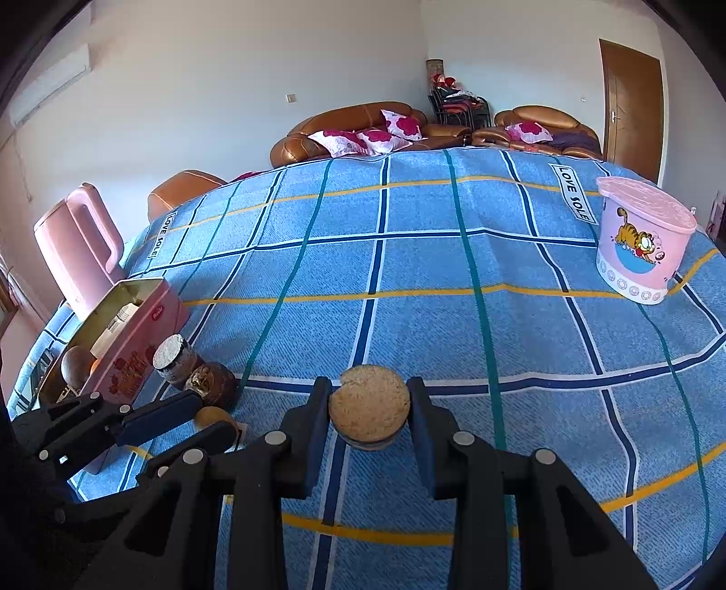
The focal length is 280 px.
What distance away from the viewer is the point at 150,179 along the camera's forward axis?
60.55 inches

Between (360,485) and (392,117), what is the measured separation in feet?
10.50

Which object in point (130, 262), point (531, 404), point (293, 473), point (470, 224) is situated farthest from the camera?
point (130, 262)

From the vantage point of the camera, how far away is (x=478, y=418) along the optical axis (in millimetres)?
124

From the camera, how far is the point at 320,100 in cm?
223.7

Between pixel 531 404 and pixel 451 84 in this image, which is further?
pixel 451 84

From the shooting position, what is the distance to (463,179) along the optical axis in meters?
0.27

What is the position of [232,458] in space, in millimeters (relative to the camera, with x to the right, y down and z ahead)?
(-41, 45, 70)

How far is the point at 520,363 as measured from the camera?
0.467 ft

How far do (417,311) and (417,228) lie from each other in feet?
0.35

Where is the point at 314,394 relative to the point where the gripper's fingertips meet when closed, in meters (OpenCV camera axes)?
(-0.021, -0.005, -0.025)

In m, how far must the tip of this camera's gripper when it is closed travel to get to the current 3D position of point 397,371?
0.03

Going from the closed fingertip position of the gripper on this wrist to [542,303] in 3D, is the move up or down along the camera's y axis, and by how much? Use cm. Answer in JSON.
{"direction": "up", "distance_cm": 4.3}

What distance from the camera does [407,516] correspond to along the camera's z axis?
97mm

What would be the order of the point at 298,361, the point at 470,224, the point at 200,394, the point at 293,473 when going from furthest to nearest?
1. the point at 470,224
2. the point at 298,361
3. the point at 200,394
4. the point at 293,473

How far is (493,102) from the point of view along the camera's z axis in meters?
2.73

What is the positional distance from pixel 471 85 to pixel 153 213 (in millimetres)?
4110

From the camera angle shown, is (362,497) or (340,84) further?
(340,84)

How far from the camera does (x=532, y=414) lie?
0.386 feet

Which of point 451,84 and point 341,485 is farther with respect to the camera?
point 451,84

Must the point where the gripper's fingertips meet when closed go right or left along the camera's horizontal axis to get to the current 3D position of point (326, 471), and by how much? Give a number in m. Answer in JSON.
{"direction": "left", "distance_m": 0.021}

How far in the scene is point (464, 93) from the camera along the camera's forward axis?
8.654 ft

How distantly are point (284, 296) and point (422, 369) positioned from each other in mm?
135

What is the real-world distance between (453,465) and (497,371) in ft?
0.29

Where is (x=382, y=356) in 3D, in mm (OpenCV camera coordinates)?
(10, 27, 167)

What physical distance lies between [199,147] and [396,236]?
7.908 ft

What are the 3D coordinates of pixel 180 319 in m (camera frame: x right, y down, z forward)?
(-0.182, 0.007, 0.229)
